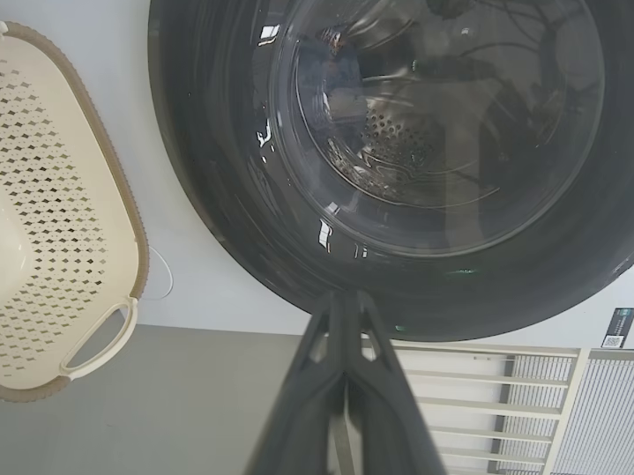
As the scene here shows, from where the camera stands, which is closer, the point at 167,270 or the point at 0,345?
the point at 0,345

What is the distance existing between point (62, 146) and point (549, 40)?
468 millimetres

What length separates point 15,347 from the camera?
379mm

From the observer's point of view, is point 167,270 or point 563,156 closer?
point 563,156

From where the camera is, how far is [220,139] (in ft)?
1.273

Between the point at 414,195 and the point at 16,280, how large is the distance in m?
0.412

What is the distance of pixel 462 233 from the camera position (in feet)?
1.352

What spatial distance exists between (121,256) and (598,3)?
0.498 meters

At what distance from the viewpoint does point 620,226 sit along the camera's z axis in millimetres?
344

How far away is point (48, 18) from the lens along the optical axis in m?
0.404

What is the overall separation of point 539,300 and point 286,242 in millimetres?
244

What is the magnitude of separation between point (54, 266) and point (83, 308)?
0.075 m

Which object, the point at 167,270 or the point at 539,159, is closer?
the point at 539,159

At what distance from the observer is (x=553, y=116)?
0.354 meters

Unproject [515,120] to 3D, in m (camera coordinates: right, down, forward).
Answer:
(0.178, -0.105, 0.367)

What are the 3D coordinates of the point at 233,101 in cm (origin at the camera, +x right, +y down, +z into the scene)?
(-7.1, -11.7, 37.5)

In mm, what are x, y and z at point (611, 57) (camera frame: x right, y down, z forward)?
(235, -144, 315)

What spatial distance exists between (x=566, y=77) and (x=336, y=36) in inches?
7.78

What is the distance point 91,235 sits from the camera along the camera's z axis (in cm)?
48.3

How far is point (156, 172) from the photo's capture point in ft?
1.585

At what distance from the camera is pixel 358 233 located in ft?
1.421
